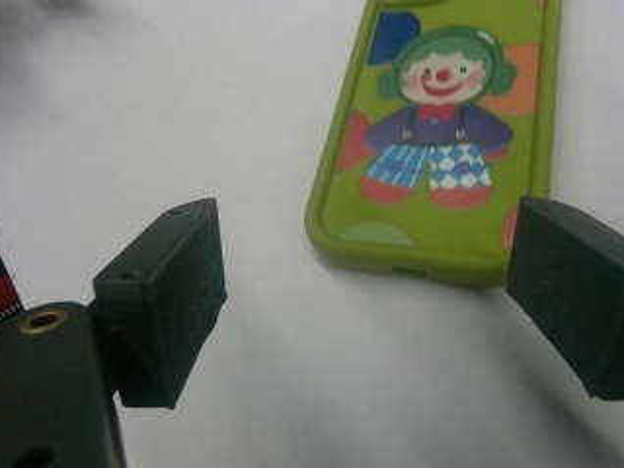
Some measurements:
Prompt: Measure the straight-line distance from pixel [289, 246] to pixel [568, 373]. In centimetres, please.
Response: From pixel [289, 246] to pixel [568, 373] it is 9.5 cm.

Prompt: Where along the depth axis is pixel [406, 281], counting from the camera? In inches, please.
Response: Looking through the camera, pixel [406, 281] is about 5.2 in away.

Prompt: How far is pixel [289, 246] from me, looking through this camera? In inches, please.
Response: In this image, the depth of pixel [289, 246] is roughly 6.1 in.

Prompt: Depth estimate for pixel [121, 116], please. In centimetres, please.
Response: The range from the camera to pixel [121, 116] is 23.0 cm.

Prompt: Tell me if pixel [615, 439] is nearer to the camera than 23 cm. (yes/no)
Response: Yes

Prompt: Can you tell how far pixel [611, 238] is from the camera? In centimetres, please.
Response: Seen from the camera, pixel [611, 238] lies at a depth of 7.4 cm.

